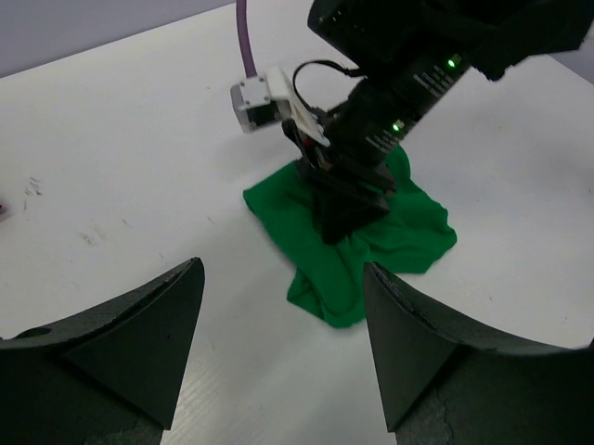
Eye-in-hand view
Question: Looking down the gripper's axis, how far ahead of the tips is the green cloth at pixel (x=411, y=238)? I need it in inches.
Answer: 6.6 in

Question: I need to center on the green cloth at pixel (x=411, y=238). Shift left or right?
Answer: right

